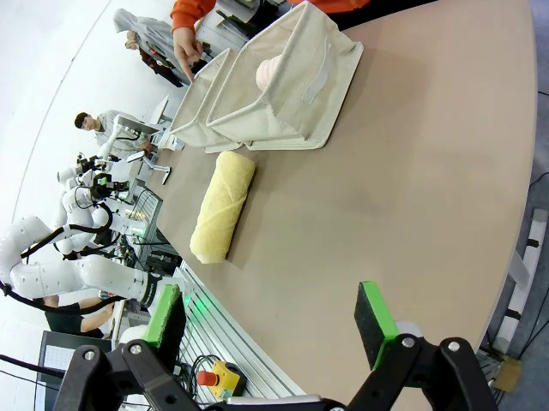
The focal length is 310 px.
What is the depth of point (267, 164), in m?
0.607
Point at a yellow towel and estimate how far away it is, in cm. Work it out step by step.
Position in the image: (227, 190)
Endpoints: (202, 263), (239, 155)
Span in pixels = sqrt((239 - 202)^2 + (263 - 155)^2) = 114 px
Real span: about 22.1 cm
Distance = focal length * real span / span in pixels = 310 * 22.1 / 114 = 60.1 cm
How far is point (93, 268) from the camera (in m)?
0.878
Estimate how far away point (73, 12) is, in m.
3.083
